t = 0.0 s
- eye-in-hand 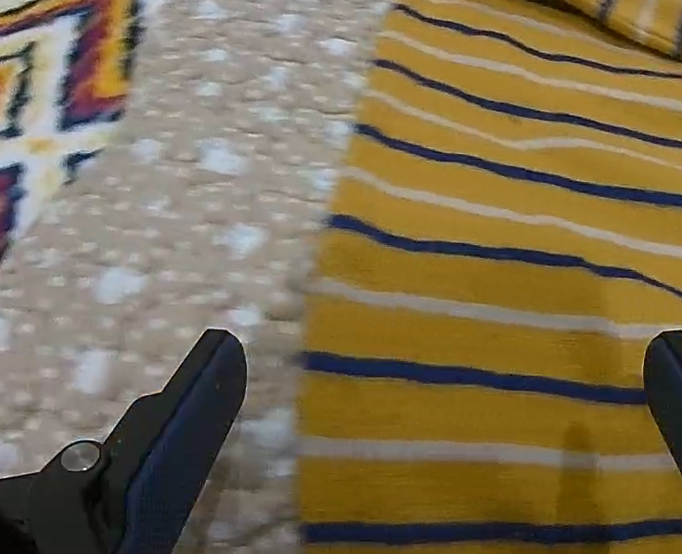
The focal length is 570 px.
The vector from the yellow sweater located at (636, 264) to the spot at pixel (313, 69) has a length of 14.7 cm.
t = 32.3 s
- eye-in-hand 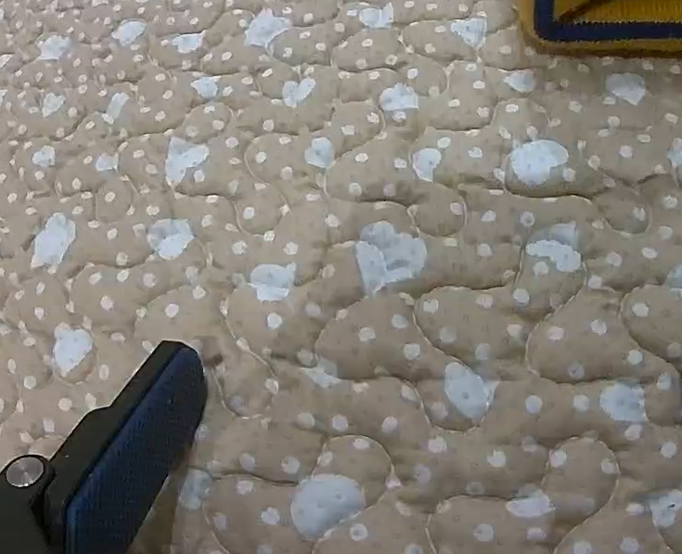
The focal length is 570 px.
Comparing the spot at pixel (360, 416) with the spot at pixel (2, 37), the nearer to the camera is the spot at pixel (360, 416).
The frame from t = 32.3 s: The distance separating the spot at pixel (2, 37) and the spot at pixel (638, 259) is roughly 26.1 cm.
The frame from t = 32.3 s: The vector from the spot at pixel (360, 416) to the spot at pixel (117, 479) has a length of 5.1 cm.
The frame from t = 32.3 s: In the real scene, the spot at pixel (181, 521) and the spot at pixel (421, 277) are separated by 7.5 cm, point to point.
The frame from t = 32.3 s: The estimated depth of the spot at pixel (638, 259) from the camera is 11.8 cm.
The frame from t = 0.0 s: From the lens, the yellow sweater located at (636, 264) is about 17.0 cm away.
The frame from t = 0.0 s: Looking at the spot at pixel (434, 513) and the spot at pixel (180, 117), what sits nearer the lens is the spot at pixel (434, 513).
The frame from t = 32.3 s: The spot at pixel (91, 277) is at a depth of 14.1 cm.
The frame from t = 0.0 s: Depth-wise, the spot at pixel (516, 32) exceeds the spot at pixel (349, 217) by 6.3 cm.
